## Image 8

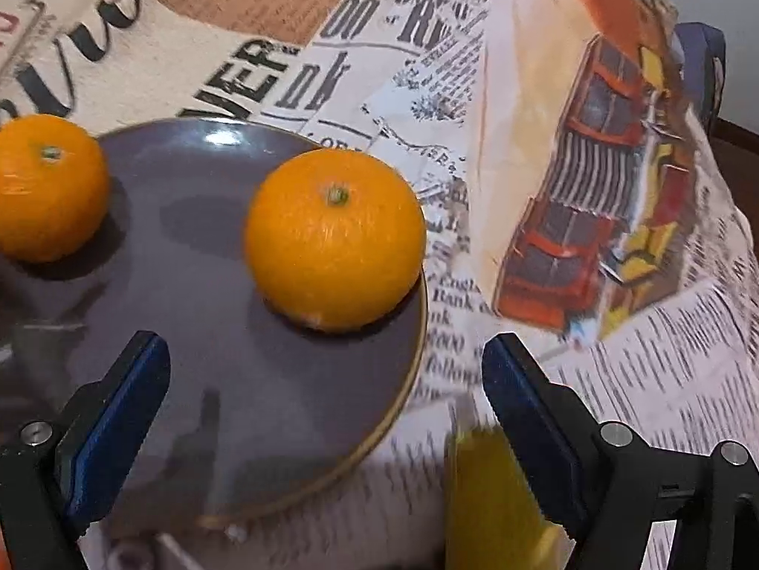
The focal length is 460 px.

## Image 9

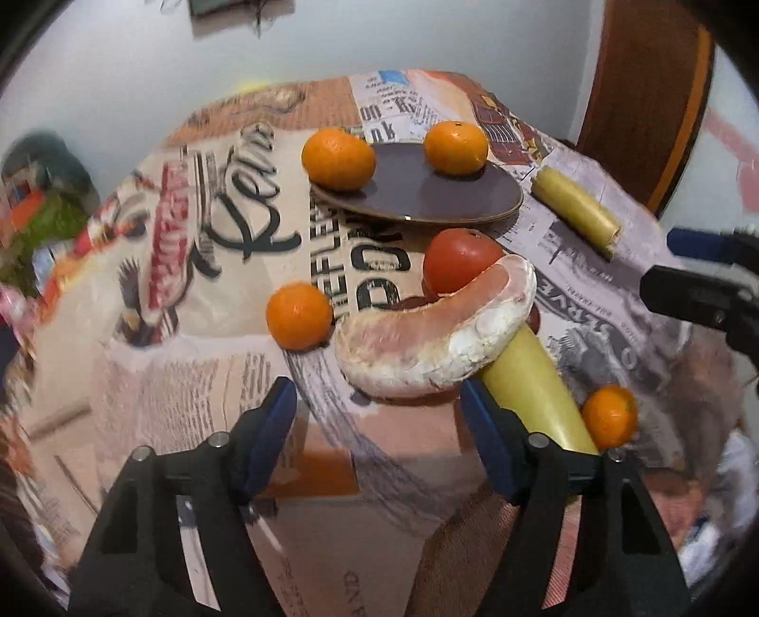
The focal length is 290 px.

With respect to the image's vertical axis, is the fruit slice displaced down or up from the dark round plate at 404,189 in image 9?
down
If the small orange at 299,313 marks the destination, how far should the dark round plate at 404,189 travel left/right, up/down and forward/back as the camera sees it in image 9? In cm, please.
left 6.4; down 11.1; back 10.3
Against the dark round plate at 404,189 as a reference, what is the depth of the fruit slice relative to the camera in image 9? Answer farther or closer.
closer
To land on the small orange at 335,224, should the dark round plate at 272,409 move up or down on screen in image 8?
up
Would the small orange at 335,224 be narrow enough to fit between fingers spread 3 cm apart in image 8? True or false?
false
